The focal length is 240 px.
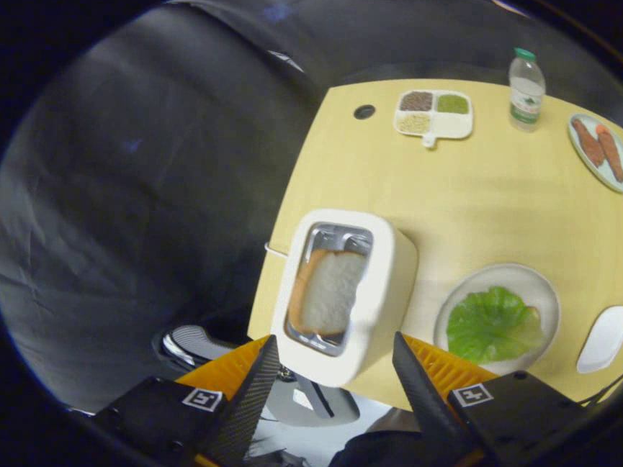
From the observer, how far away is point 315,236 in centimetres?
26.5

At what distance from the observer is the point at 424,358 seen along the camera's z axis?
0.317 ft

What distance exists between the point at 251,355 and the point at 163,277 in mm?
642

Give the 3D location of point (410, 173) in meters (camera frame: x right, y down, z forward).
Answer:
(0.175, -0.130, 0.391)

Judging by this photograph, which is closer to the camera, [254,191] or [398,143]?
[398,143]

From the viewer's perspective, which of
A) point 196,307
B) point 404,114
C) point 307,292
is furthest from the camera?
point 196,307

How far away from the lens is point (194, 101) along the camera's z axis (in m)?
0.473

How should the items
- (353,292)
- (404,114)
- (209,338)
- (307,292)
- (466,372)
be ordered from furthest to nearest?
(209,338), (404,114), (353,292), (307,292), (466,372)

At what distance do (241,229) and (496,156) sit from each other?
28.26 inches

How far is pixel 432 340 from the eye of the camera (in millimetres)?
298

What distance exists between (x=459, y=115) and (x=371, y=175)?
0.775 ft

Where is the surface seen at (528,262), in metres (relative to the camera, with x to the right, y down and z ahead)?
(0.322, 0.043, 0.241)

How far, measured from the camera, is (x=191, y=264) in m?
0.658

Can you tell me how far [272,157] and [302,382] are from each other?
761 millimetres

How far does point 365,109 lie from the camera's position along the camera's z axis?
1.618 feet

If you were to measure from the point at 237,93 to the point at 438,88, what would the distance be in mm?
526

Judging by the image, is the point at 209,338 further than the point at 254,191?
No

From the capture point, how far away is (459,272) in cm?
30.4

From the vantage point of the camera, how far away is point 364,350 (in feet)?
0.657

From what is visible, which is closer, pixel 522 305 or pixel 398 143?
pixel 522 305

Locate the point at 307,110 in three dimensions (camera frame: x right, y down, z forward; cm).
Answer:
(-2.6, -48.6, 71.2)

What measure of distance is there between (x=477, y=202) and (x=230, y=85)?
68.6 cm

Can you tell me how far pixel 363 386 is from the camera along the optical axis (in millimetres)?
333
